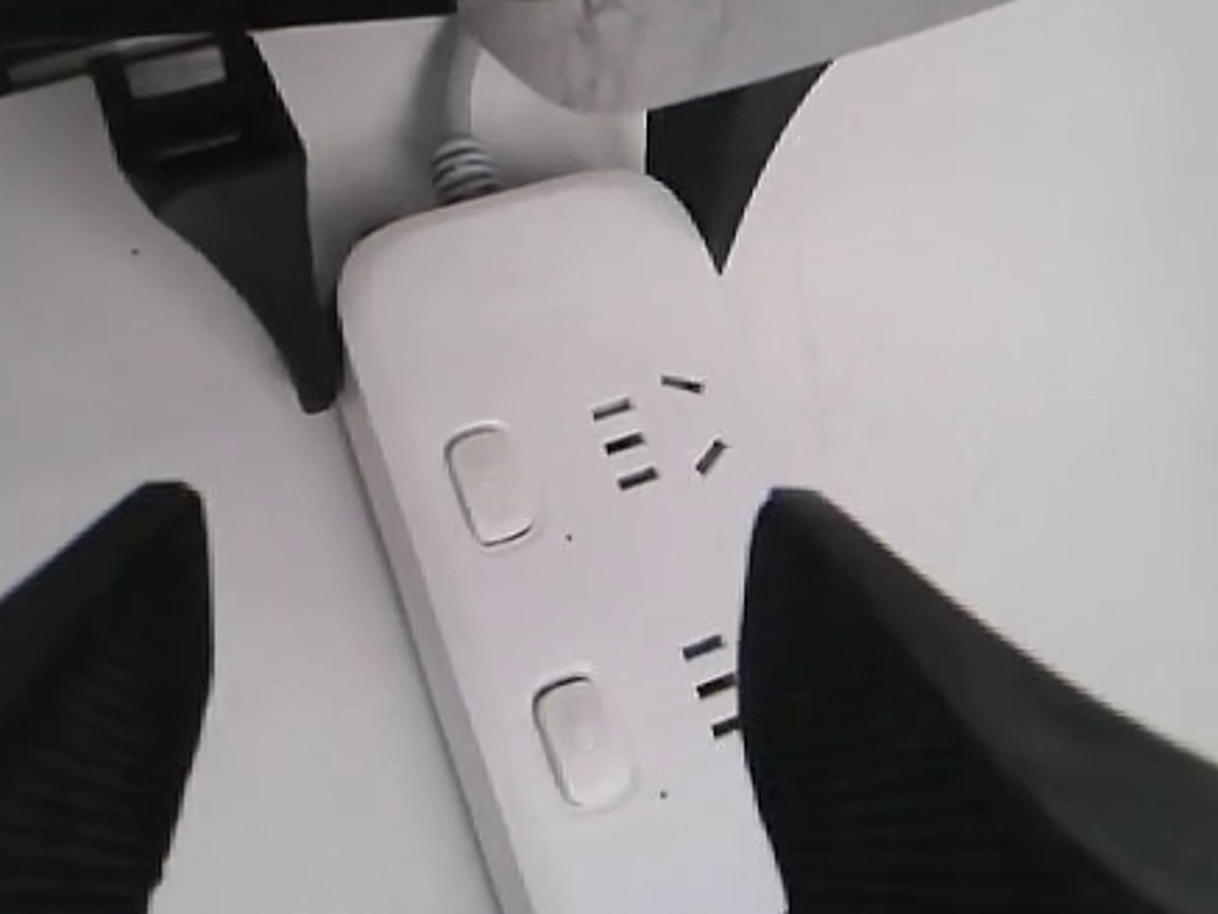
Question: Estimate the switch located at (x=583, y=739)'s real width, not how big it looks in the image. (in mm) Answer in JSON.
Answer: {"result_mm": 11}

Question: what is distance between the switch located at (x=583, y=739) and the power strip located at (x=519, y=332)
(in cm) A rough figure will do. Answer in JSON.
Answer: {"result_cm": 7}

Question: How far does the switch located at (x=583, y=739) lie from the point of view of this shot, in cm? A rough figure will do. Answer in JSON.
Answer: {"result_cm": 22}

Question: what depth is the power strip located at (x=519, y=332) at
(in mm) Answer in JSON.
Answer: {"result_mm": 238}

